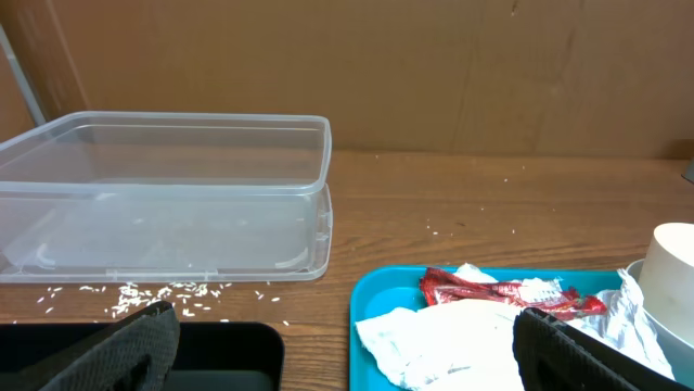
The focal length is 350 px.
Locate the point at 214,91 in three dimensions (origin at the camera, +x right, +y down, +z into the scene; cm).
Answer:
(-21.1, -16.4, 54.9)

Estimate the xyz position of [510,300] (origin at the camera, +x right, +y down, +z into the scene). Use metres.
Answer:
(0.137, 0.088, 0.297)

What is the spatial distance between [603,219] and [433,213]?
0.22m

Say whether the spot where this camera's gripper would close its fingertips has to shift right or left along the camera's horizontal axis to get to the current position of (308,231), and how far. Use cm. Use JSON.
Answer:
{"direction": "left", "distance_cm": 3.4}

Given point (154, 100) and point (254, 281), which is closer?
point (254, 281)

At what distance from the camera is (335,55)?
0.52 metres

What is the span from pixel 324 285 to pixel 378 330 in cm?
8.7

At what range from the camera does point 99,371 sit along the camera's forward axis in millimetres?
66

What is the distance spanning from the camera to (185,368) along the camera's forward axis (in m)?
0.25

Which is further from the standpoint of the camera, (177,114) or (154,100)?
(154,100)

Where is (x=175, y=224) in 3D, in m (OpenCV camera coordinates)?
(-0.147, 0.023, 0.298)

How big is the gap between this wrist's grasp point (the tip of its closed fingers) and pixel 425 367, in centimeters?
17.7

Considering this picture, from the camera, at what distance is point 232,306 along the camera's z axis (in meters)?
0.31

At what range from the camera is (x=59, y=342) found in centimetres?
23.6

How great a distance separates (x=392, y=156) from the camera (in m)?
0.59

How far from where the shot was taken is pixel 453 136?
1.956ft

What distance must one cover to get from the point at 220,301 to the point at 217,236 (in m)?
0.06

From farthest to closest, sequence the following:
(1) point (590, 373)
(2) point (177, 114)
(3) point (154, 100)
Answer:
(3) point (154, 100) → (2) point (177, 114) → (1) point (590, 373)

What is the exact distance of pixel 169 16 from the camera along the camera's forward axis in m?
0.49

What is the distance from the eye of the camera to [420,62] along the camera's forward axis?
1.746 feet

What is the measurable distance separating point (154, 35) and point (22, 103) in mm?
233

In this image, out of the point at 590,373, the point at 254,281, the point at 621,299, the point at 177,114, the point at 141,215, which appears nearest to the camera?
the point at 590,373

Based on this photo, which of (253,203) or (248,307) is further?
(248,307)

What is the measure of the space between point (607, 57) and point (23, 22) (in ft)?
2.80

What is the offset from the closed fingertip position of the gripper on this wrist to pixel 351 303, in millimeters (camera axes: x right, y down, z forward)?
(4, 56, 202)

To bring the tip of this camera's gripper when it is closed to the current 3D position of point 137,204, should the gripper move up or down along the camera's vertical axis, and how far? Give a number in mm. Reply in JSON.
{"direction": "up", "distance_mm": 27}

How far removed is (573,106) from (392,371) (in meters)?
0.54
